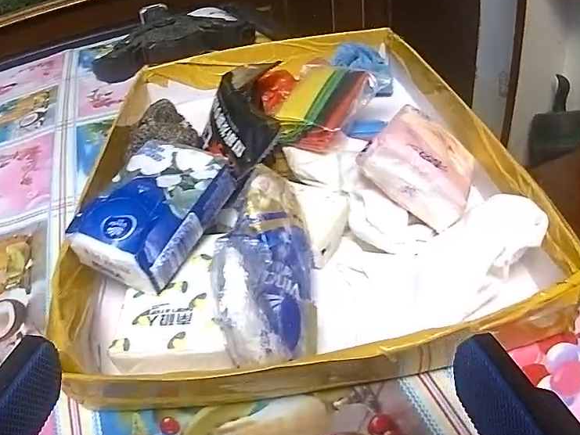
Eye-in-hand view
Operator: If the arm adds an item to the left end of the row formed by the pink pack at 412,160 and the blue-and-white pack at 138,231, which one does it go next to, the blue-and-white pack at 138,231 or the pink pack at 412,160?
Robot: the blue-and-white pack
Operator: Which way does the pink pack at 412,160 slide in the picture if it's pulled away from the blue-and-white pack at 138,231, left or right?
Robot: right
Operator: Panning which way, left or right, would carry the box at 552,308 out of view before it ever reaches the centre?
Robot: left
Operator: Suppose the box at 552,308 gets flicked horizontally so it leaves the picture as soon as possible. Does it go right or left?
Robot: right
